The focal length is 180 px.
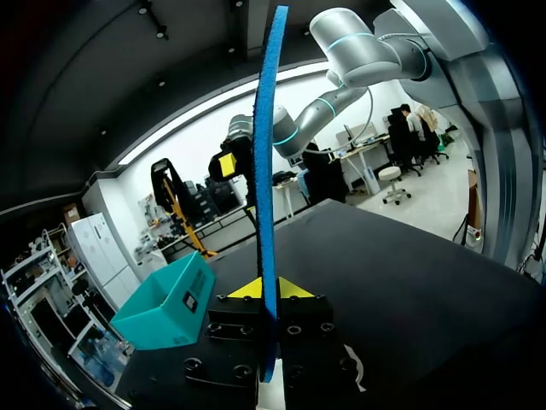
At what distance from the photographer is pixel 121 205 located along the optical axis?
8.815 ft

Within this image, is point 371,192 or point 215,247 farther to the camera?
point 215,247

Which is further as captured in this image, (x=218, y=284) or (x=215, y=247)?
(x=215, y=247)

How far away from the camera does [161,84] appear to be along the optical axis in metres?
2.058

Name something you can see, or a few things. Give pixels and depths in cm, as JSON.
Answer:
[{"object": "teal box", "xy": [165, 303], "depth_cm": 34.0}, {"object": "insole", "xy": [265, 196], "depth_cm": 7.6}]

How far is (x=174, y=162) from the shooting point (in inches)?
112.61

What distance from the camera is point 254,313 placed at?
0.237 ft

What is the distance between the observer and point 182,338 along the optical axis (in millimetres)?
337

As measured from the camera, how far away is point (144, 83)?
5.870ft

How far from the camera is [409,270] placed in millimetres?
280

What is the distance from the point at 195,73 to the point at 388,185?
386.5 centimetres

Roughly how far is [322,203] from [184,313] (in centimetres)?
83.3

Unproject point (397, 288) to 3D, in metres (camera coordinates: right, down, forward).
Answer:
(0.243, 0.152, 0.263)

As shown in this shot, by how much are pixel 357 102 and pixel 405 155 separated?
1606 millimetres

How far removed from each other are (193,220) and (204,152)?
1.222 m

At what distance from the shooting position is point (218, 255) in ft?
3.063

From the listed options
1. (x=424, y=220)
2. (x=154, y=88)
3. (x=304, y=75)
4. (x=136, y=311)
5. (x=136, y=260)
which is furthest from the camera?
(x=304, y=75)

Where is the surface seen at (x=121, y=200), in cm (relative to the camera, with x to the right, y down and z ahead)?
(-305.2, -18.8, 272.7)
